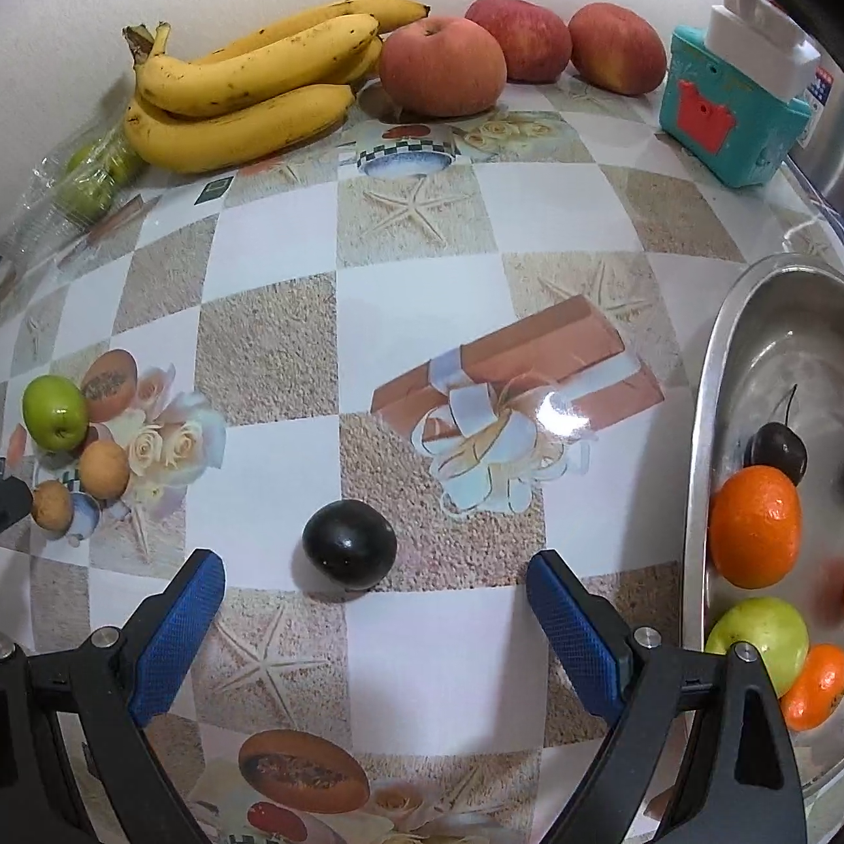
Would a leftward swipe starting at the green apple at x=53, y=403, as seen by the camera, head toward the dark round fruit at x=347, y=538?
no
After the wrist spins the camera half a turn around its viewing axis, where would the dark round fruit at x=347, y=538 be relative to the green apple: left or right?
left
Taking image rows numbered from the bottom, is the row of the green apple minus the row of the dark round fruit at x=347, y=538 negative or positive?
positive
